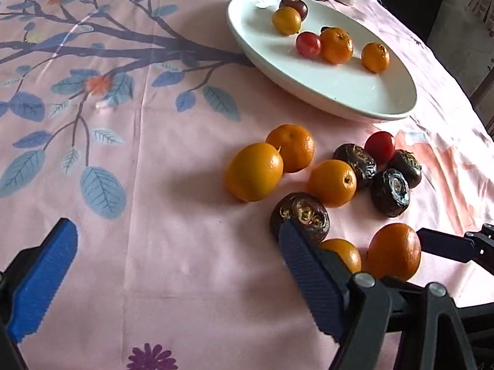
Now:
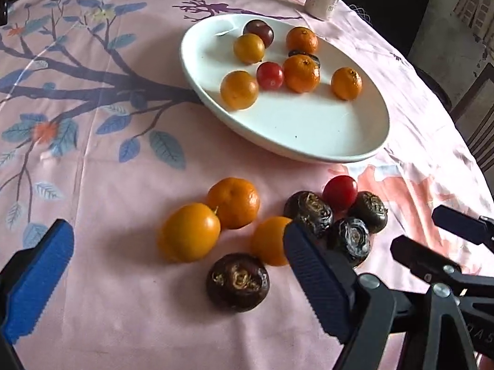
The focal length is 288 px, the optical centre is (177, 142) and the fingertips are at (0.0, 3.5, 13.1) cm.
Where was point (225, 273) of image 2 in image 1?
[291, 209]
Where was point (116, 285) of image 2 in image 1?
[182, 226]
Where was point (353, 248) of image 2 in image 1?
[397, 195]
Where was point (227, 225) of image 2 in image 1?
[286, 167]
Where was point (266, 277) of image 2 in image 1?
[326, 215]
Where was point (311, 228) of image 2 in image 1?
[360, 174]
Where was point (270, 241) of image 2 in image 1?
[329, 182]
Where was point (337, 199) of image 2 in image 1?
[378, 153]
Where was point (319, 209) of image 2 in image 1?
[365, 159]
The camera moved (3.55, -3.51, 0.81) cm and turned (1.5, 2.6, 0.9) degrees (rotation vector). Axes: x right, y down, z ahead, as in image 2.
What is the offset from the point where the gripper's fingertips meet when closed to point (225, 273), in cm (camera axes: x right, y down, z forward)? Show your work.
Same point in image 1: (291, 209)
Lens distortion: too large to triangulate
Estimated depth ~ 16.3 cm
Right of the camera ~ 3.0 cm
Down from the camera ~ 8.1 cm
Offset = (right, down, depth) - fingertips = (3.0, 8.1, 16.3) - (0.0, 3.5, 13.1) = (3.0, 4.6, 3.2) cm
Is that point where the fingertips would close? no
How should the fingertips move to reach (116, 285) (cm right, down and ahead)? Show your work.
Same point in image 1: (182, 226)
Lens distortion: too large to triangulate
Estimated depth ~ 16.6 cm
Right of the camera ~ -3.9 cm
Down from the camera ~ 9.2 cm
Offset = (right, down, depth) - fingertips = (-3.9, 9.2, 16.6) - (0.0, 3.5, 13.1) = (-3.9, 5.7, 3.5) cm
Is that point where the fingertips would close? no
